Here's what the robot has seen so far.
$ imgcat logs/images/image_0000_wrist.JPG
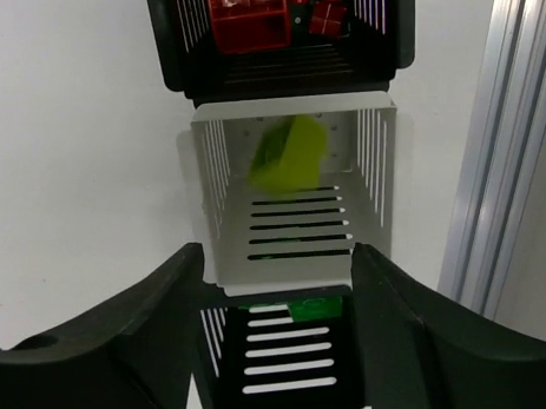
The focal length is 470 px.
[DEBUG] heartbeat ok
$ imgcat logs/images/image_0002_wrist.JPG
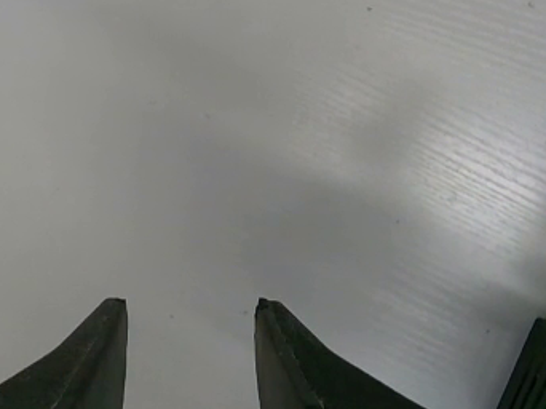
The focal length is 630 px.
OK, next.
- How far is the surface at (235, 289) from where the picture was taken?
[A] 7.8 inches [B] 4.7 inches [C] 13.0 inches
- C
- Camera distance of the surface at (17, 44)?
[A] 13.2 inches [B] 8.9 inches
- A
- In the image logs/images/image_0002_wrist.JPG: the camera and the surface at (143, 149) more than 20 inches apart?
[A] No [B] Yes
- A
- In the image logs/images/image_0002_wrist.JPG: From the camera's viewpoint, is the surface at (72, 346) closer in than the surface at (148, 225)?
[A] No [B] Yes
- B
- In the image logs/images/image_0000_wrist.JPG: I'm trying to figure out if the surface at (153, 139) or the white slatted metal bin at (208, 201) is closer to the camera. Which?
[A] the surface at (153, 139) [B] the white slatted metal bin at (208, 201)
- B
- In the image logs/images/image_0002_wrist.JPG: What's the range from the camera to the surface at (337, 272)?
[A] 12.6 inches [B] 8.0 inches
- A
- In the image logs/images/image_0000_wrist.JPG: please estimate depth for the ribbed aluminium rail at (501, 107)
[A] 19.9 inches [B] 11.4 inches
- B
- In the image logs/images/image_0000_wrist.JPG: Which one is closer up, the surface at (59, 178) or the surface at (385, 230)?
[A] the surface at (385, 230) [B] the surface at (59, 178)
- A
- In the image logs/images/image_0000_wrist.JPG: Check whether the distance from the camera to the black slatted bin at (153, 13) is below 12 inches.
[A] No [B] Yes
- B
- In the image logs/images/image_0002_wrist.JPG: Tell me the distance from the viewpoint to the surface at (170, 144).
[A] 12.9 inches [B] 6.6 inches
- A
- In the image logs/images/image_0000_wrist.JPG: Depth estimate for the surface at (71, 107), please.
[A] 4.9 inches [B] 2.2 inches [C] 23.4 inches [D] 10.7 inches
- D
